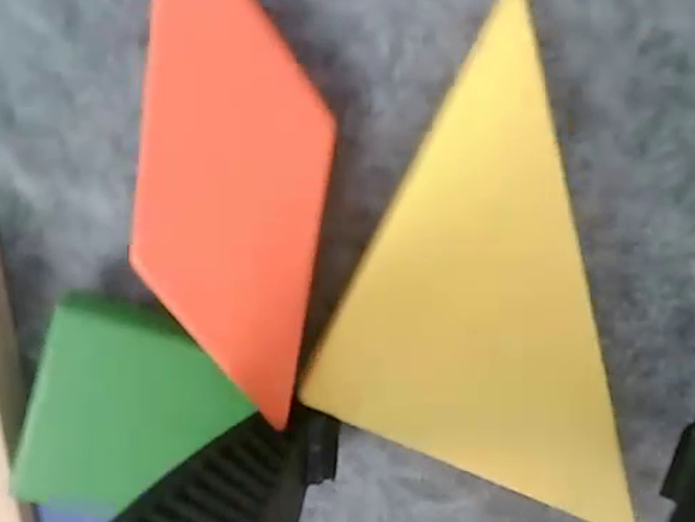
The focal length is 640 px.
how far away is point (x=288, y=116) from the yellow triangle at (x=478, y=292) 1.5 inches
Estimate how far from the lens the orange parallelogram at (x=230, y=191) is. 3.5 inches
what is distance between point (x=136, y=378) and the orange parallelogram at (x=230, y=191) 1.4 inches
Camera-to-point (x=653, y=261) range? 4.0 inches
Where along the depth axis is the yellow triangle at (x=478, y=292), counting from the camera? 3.8 inches
